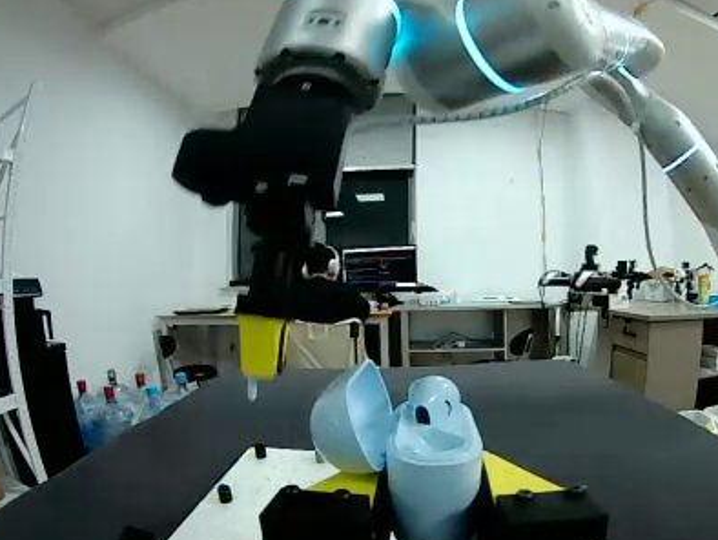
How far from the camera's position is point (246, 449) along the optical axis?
34.7cm

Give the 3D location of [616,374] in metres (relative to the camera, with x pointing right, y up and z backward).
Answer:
(1.302, -0.520, -1.582)

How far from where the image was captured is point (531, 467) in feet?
0.89

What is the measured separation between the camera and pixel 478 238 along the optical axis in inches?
109.68

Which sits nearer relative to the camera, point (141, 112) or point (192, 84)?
point (141, 112)

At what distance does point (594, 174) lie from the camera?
100.90 inches

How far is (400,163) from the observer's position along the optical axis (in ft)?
9.85

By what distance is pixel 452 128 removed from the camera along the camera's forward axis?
2.90m

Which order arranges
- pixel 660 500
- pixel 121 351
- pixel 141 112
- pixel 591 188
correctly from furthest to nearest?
pixel 591 188, pixel 141 112, pixel 121 351, pixel 660 500

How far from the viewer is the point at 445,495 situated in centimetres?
7.8

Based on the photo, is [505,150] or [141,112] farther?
[505,150]

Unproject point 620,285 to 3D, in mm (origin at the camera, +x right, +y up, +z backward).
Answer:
(1354, -53, -1670)

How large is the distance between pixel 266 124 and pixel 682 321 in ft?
6.26

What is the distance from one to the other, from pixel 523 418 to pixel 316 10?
0.44 m

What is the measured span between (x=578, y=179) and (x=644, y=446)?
2945 millimetres

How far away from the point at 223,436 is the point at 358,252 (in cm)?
247.9

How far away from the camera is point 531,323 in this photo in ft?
8.02

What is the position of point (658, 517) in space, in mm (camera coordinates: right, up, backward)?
(194, -165, -157)

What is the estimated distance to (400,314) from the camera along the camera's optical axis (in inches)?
96.10

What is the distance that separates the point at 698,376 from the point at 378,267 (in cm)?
218.4

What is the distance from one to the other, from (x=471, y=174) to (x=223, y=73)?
6.854ft

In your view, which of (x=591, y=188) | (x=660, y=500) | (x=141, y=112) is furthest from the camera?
(x=591, y=188)

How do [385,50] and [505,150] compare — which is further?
[505,150]
